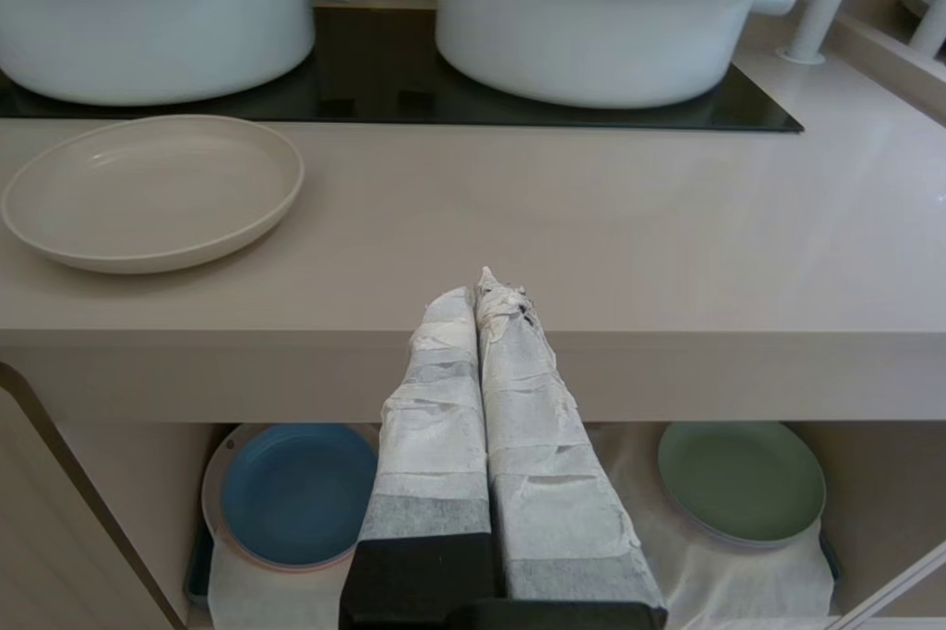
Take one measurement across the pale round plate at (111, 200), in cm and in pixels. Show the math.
Actual span ≈ 19.2 cm
Opposite edges: (3, 216), (303, 173)
Span in the image = √((303 − 3)² + (216 − 173)²) = 303 px
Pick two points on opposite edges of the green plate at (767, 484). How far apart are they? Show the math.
Actual span ≈ 17.9 cm
Opposite edges: (664, 484), (824, 484)
Span in the image = 824 − 664 = 160 px
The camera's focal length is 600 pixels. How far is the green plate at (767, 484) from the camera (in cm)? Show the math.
Depth = focal length × actual span / span in the image = 600 × 17.9 / 160 = 67.1 cm
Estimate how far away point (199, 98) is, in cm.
52.7
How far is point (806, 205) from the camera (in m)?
0.445
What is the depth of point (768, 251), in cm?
40.2
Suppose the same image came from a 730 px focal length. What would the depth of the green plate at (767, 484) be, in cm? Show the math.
Depth = focal length × actual span / span in the image = 730 × 17.9 / 160 = 81.7 cm
